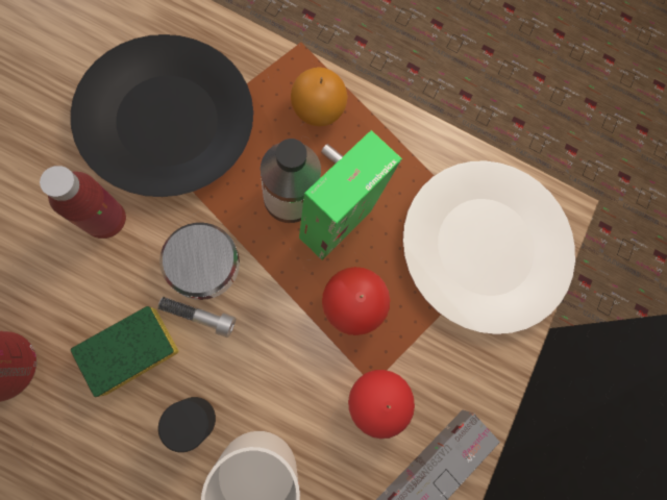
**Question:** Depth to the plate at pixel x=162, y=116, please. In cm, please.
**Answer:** 60.6

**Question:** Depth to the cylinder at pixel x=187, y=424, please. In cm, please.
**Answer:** 48.3

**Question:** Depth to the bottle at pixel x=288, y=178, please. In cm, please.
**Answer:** 48.8

